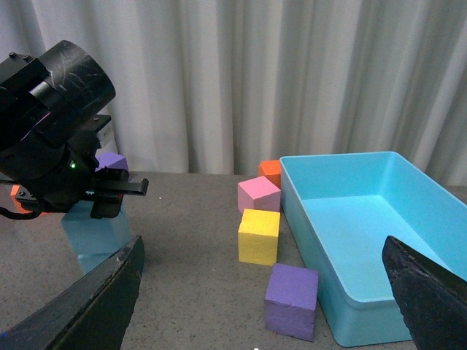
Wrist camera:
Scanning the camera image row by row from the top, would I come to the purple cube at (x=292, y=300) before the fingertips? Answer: no
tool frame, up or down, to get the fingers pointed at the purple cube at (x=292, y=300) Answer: down
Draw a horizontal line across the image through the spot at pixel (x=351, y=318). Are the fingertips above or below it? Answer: above
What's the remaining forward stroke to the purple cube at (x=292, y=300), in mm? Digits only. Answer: 139
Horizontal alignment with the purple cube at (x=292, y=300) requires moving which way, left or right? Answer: right
